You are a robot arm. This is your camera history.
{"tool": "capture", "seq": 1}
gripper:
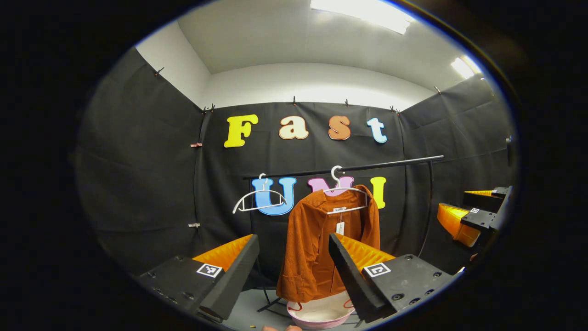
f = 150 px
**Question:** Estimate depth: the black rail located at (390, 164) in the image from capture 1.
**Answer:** 44.4 cm

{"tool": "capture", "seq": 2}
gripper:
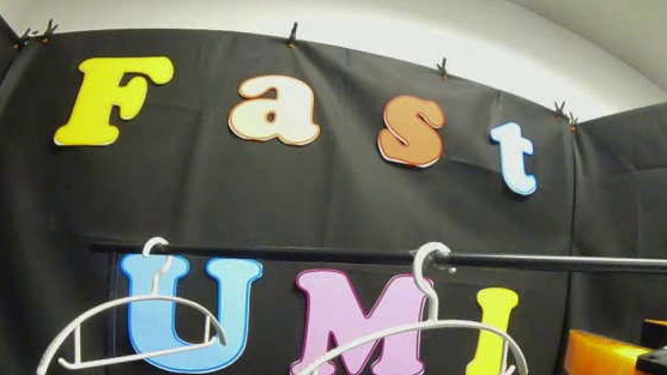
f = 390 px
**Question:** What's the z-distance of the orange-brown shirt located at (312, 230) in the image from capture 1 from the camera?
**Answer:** 49.2 cm

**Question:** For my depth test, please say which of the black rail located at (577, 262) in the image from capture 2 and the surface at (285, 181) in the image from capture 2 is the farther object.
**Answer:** the surface at (285, 181) in the image from capture 2

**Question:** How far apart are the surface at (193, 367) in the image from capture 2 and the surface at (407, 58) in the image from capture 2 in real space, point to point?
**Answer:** 132.1 cm

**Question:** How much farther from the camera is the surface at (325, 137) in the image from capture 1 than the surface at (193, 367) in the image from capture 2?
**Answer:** 49.1 cm

